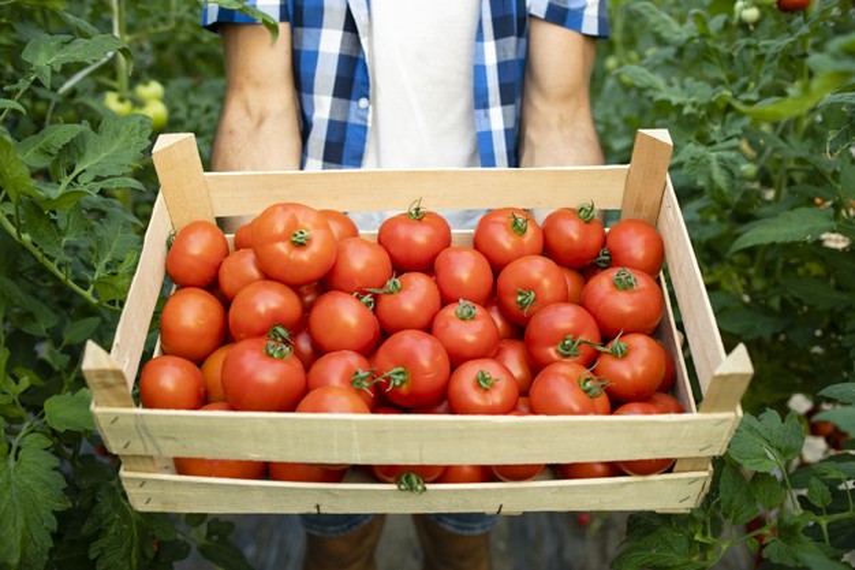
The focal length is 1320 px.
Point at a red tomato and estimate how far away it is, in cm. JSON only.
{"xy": [220, 464], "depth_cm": 110.1}
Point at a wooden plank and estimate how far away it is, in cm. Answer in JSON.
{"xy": [411, 435], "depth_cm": 103.8}
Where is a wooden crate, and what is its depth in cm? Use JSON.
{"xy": [417, 431], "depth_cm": 103.6}
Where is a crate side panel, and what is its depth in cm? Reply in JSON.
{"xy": [409, 500], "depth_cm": 109.6}
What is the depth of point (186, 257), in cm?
121.6
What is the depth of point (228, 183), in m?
1.278
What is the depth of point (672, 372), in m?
1.190
